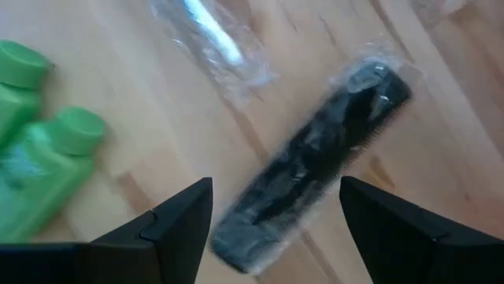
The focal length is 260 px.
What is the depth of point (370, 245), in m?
0.084
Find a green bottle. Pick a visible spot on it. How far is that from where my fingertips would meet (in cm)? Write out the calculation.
Where the fingertips would meet: pixel (282, 186), depth ~ 10.9 cm
Green bottle: pixel (46, 158), depth ~ 12.7 cm
Forward = object depth - fingertip depth = 12.7 - 10.9 = 1.8 cm
Right of the fingertips ~ -11.6 cm
Down from the fingertips ~ -1.0 cm
Total distance = sqrt(forward**2 + right**2 + down**2) = sqrt(1.8**2 + (-11.6)**2 + (-1.0)**2) = 11.8 cm
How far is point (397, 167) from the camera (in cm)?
11.4
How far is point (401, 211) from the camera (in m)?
0.074
